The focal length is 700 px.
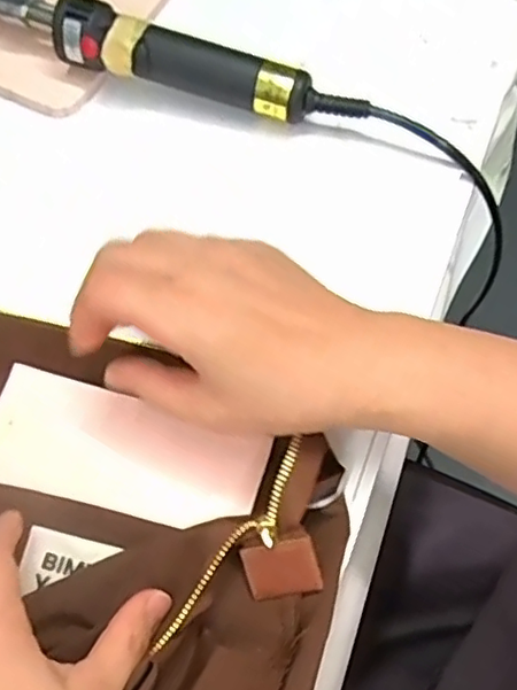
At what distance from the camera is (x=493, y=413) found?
295mm

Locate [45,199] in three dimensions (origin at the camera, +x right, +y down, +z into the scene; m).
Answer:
(-0.139, -0.091, 0.484)

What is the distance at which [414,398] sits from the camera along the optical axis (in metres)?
0.293

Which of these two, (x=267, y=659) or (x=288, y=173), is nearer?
(x=267, y=659)

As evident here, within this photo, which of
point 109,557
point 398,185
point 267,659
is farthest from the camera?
point 398,185

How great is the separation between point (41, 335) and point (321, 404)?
17.2 centimetres

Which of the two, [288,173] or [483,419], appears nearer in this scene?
[483,419]

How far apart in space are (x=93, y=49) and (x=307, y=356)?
27.9 centimetres

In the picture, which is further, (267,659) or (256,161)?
(256,161)

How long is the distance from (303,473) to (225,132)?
24.9 cm

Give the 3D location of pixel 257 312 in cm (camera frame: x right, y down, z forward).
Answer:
(0.0, -1.2, 29.2)

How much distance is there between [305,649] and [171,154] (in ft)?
1.086

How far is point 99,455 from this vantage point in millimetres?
355

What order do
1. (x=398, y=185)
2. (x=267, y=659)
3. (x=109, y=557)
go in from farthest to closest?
(x=398, y=185) > (x=109, y=557) > (x=267, y=659)

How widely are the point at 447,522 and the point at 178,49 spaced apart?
0.371 m

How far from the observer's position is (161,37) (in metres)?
0.462

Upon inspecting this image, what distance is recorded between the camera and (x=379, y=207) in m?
0.484

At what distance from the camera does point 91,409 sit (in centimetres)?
36.6

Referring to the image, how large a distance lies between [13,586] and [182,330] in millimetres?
129

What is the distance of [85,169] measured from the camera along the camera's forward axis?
1.603 feet

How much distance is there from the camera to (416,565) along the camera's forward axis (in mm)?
509

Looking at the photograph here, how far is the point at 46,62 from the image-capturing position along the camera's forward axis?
0.493 meters

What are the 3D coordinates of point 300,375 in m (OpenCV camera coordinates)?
(0.018, 0.014, 0.290)
